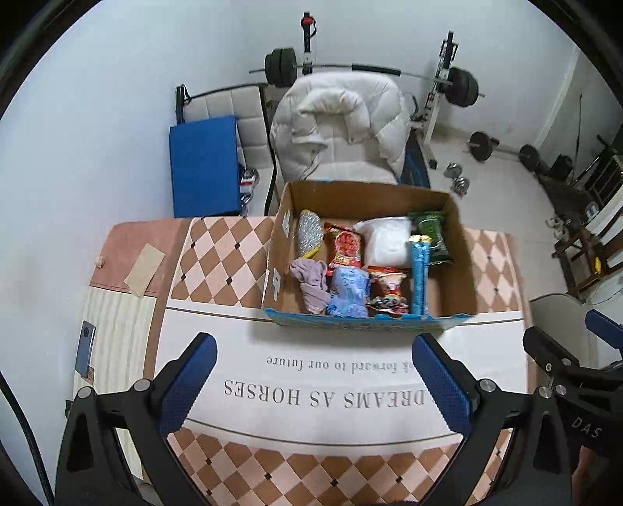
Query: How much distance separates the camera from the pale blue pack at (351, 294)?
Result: ~41.5 cm.
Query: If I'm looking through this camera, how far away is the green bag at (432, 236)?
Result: ~43.0 cm.
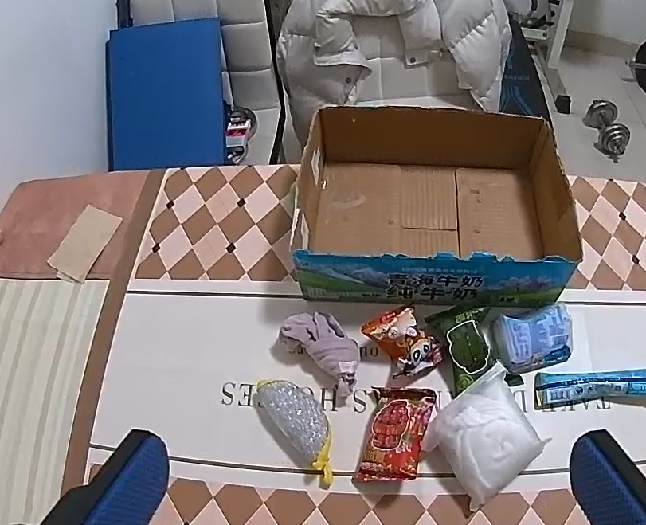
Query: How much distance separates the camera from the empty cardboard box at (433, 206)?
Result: ~71.7 cm.
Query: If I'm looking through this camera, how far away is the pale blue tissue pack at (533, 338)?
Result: ~55.4 cm.
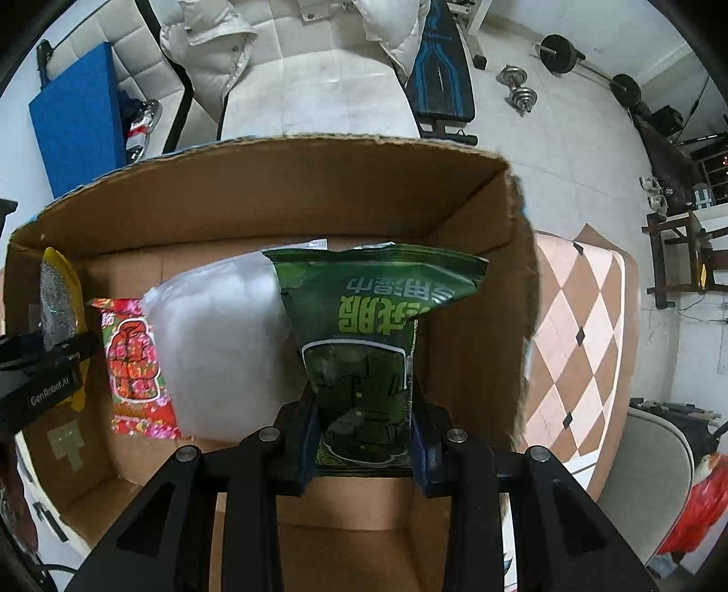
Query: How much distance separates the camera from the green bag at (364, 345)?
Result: ~8.6 cm.
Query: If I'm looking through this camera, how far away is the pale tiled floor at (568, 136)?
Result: ~97.4 cm.
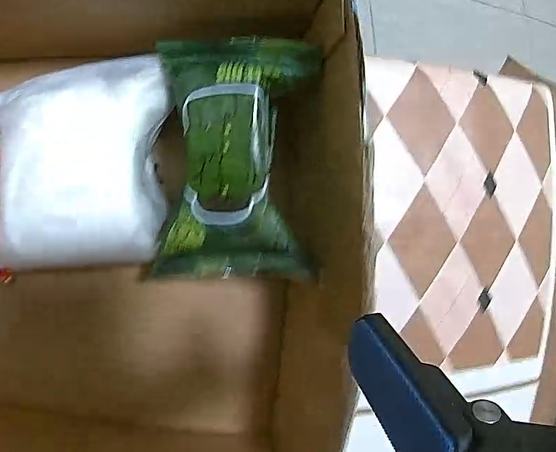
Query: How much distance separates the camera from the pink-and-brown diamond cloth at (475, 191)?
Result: ~32.7 cm.
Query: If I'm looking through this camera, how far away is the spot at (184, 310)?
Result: ~28.2 cm.
